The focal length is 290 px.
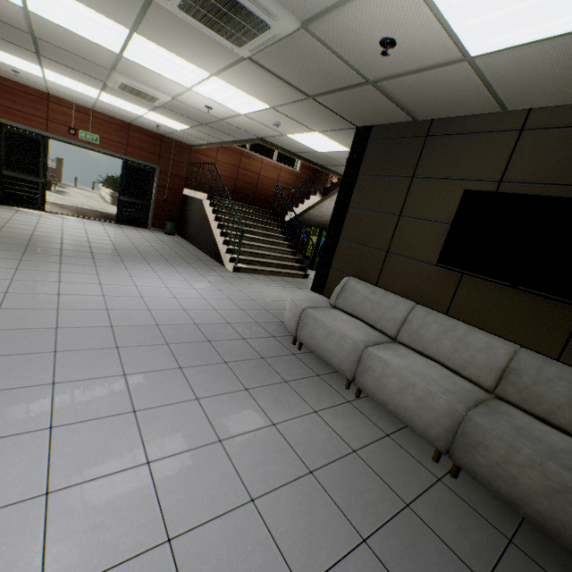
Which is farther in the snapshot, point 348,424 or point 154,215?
point 154,215

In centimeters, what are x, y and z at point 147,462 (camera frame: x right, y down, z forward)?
(-89, 114, 184)

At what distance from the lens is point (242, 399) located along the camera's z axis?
2.68 m

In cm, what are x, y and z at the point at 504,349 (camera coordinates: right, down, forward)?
(208, 61, 273)

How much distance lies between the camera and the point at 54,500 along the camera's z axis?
151cm

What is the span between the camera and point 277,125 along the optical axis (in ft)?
17.1

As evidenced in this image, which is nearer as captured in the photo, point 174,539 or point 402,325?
point 174,539

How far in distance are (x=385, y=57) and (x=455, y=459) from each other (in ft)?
11.6

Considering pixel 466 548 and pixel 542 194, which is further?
pixel 542 194

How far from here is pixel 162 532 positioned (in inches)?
58.8

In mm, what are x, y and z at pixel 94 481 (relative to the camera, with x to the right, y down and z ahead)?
(-1106, 1127, 1650)

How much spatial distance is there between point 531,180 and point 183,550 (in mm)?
3959

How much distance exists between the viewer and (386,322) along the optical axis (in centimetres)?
360

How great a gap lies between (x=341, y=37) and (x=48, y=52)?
5225 millimetres

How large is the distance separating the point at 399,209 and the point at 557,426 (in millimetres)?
2725

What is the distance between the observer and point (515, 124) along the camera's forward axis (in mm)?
2891

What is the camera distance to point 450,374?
283 cm

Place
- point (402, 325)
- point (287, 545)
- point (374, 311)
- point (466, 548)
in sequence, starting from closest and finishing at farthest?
1. point (287, 545)
2. point (466, 548)
3. point (402, 325)
4. point (374, 311)

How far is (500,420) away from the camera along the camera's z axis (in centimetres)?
227

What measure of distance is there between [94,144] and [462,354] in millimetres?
11013

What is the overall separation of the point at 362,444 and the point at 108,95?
834 centimetres

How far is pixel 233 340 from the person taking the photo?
3.76 meters

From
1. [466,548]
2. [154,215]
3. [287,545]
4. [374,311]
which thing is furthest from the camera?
[154,215]
